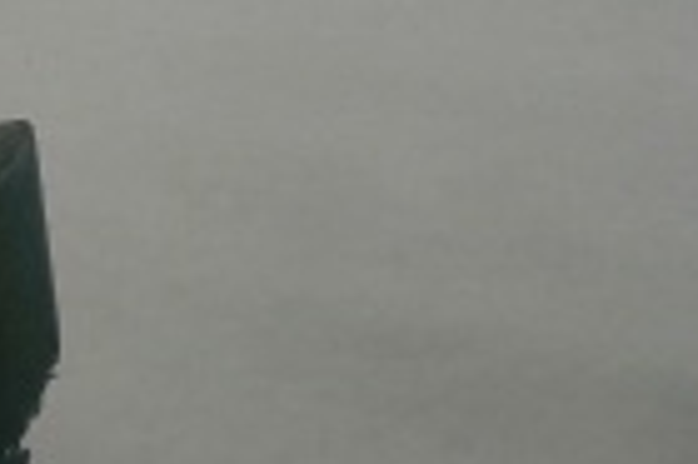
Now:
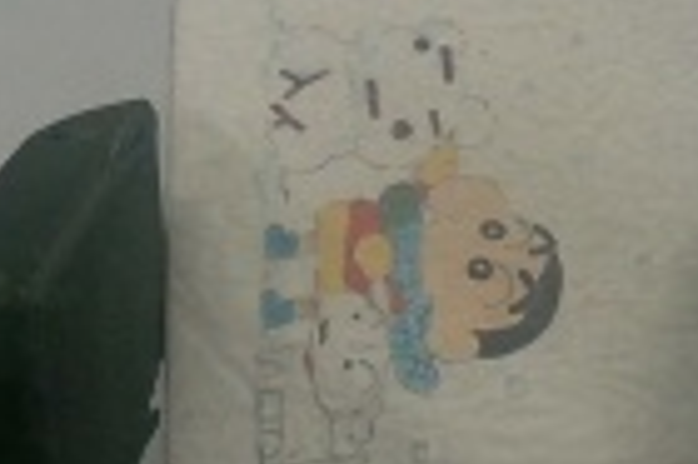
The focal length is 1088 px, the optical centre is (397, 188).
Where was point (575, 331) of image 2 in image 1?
moved
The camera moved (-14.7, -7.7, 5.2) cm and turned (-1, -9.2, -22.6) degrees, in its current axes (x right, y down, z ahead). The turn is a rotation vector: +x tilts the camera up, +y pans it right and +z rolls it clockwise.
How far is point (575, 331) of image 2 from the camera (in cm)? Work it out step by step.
Match in image 1: it moved, so can't triangulate
Depth: about 8.8 cm
